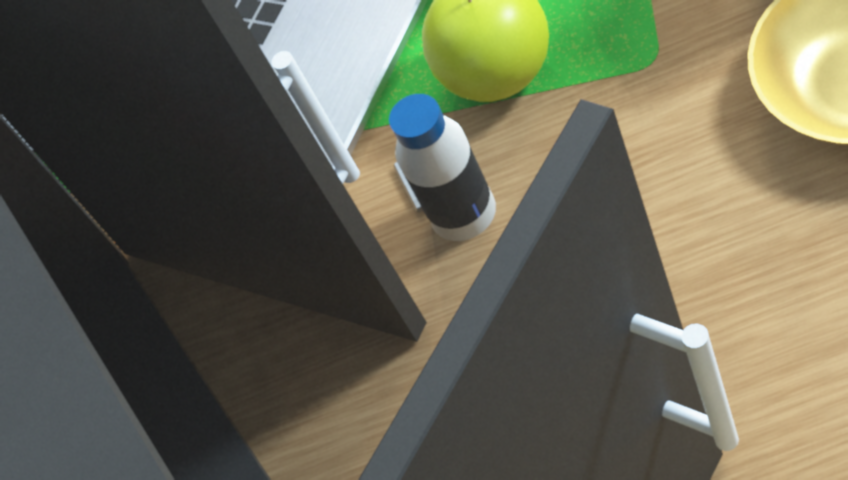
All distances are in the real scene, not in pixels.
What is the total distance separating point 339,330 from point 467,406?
0.41m

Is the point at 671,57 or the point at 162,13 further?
the point at 671,57

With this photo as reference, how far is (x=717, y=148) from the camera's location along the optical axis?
3.105 ft

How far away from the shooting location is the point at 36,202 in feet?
3.12

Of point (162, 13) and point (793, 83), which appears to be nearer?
point (162, 13)

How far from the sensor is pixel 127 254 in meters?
1.03

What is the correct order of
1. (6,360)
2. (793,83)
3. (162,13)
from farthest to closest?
(793,83) → (162,13) → (6,360)

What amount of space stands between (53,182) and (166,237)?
2.99 inches

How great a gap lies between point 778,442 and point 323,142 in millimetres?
294

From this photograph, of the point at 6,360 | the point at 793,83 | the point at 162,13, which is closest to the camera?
the point at 6,360

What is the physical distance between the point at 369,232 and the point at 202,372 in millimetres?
185

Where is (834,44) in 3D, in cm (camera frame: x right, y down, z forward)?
(25.2, -12.0, 95.6)

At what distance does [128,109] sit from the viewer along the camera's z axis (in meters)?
0.81

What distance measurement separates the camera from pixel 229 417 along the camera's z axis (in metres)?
0.94

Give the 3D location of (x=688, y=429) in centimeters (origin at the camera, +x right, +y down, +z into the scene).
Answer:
(13.2, 9.5, 77.6)

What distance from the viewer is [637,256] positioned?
2.110 feet

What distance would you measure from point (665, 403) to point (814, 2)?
34.0cm

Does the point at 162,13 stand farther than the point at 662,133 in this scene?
No

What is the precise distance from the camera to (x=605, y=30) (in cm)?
101.7

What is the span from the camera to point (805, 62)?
3.129 ft

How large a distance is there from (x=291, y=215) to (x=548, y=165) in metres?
0.30

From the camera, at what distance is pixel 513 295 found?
21.77 inches

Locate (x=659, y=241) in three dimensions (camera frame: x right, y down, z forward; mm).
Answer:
(140, 1, 925)
